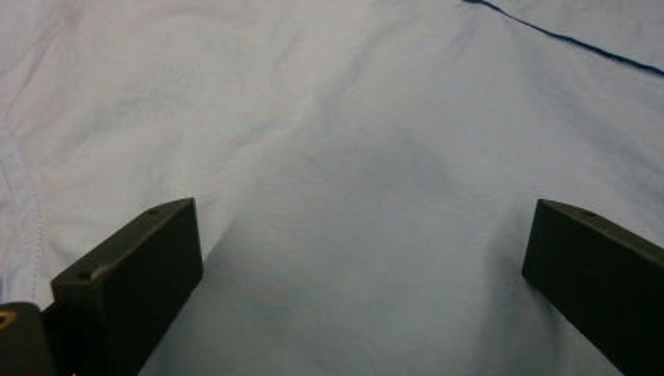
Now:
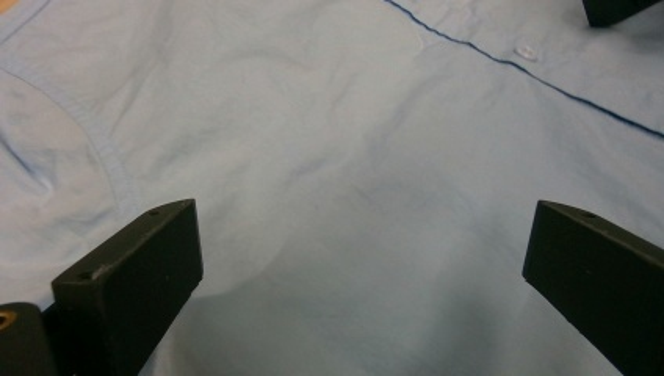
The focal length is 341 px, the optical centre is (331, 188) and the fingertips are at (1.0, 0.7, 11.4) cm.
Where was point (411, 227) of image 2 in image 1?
[372, 196]
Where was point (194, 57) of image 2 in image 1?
[111, 18]
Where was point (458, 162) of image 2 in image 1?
[425, 117]
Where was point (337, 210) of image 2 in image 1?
[284, 183]
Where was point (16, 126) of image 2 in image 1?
out of view
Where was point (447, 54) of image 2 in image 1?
out of view
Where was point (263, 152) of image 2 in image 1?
[196, 123]
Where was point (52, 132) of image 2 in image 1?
out of view
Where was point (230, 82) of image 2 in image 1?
[155, 44]
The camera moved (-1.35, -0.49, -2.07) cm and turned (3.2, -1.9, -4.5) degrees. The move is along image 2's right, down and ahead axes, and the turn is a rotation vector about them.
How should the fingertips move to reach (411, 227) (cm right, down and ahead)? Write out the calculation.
Same point in image 1: (372, 196)
Lens distortion: small
Corrected for the turn = (372, 196) rotated by (-3.2, 1.9, 4.5) degrees = (382, 219)
Disparity in x = 382 - 411 = -29 px
Pixels from centre = 382 - 331 = 51 px
Depth = (focal length * move right - pixels from centre * move ahead) / disparity = (341 * (-1.35) - 51 * (-2.07)) / (-29) = (-460.35 - (-105.57)) / (-29) = -354.78 / (-29) = 12.2 cm
Right of the camera = (x - centre x) * depth / focal length = (411 - 331) * 12.2 / 341 = 2.9 cm
Down from the camera = (y - centre y) * depth / focal length = (227 - 188) * 12.2 / 341 = 1.4 cm
From the fingertips = (right, down, depth) - fingertips = (2.9, 1.4, 12.2) - (1.0, 0.7, 11.4) = (1.9, 0.7, 0.8) cm
Between the fingers? maybe
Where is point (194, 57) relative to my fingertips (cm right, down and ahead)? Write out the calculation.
Same point in image 1: (111, 18)
Lens distortion: small
Corrected for the turn = (111, 18) rotated by (-3.2, 1.9, 4.5) degrees = (145, 29)
Disparity in x = 145 - 194 = -49 px
Pixels from centre = 145 - 331 = -186 px
Depth = (focal length * move right - pixels from centre * move ahead) / disparity = (341 * (-1.35) - (-186) * (-2.07)) / (-49) = (-460.35 - 385.02) / (-49) = -845.37 / (-49) = 17.3 cm
Right of the camera = (x - centre x) * depth / focal length = (194 - 331) * 17.3 / 341 = -7.0 cm
Down from the camera = (y - centre y) * depth / focal length = (57 - 188) * 17.3 / 341 = -6.6 cm
From the fingertips = (right, down, depth) - fingertips = (-7.0, -6.6, 17.3) - (1.0, 0.7, 11.4) = (-8.0, -7.3, 5.9) cm
Between the fingers? no
